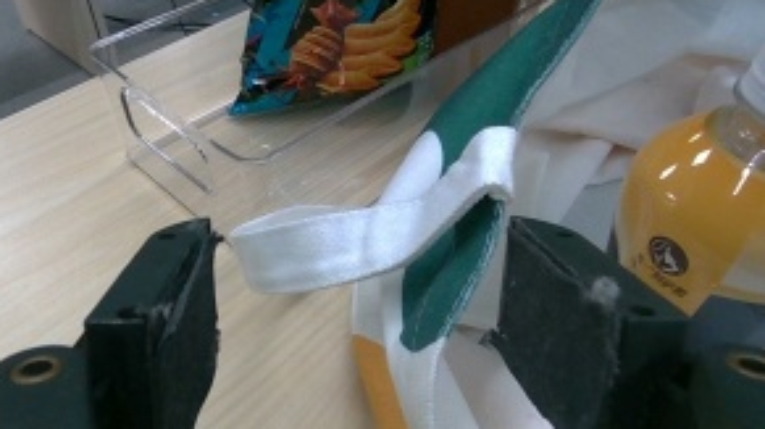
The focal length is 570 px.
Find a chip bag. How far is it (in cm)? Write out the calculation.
Pixel: (340, 35)
Endpoints: (256, 1), (431, 18)
Apparent size = √((431 - 256)² + (18 - 1)²) = 176 px
Real size ≈ 10.9 cm
Distance = focal length × real size / apparent size = 570 × 10.9 / 176 = 35.3 cm
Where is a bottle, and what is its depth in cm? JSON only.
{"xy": [742, 222], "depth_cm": 13.4}
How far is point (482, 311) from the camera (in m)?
0.241
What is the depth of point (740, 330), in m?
0.149
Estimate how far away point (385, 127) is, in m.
0.332
